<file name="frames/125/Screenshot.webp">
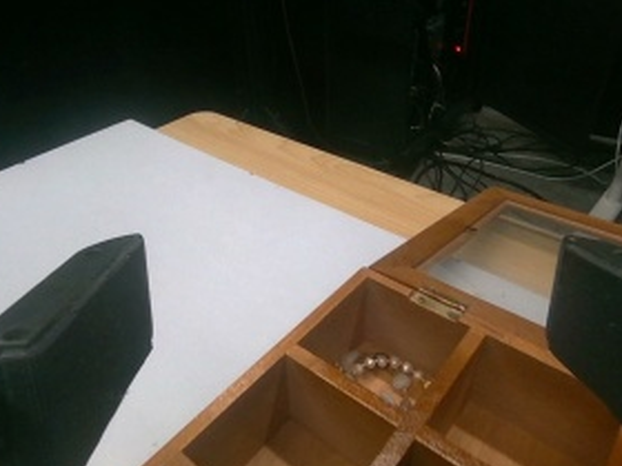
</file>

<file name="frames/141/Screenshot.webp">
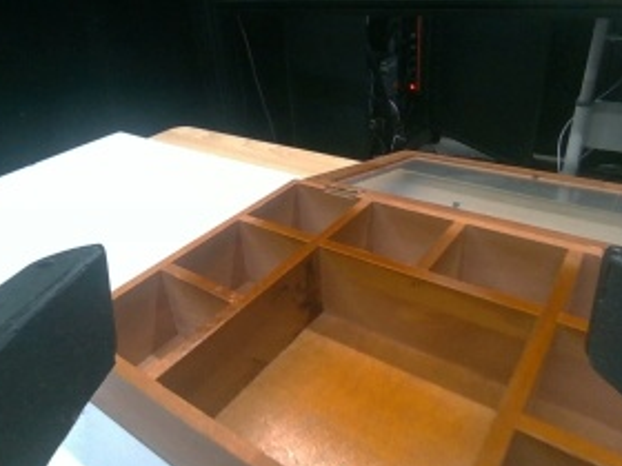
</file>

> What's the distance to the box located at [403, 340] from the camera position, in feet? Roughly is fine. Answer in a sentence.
It's 1 foot away.
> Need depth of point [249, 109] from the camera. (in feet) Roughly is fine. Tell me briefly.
Approximately 5 feet.
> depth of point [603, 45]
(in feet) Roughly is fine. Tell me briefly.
4 feet or so.
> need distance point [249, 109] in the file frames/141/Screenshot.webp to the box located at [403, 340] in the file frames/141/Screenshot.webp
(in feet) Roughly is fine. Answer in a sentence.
That's roughly 5 feet.
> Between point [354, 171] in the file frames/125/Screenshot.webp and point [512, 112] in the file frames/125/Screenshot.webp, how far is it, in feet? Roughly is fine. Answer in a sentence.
That's roughly 5 feet.
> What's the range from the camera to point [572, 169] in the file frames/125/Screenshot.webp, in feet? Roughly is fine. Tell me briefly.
Maybe 6 feet.
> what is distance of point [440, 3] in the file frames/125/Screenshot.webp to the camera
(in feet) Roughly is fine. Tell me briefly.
Depth: 6 feet.
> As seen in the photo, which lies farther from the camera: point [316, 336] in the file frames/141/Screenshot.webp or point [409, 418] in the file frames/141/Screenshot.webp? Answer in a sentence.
That's point [316, 336] in the file frames/141/Screenshot.webp.
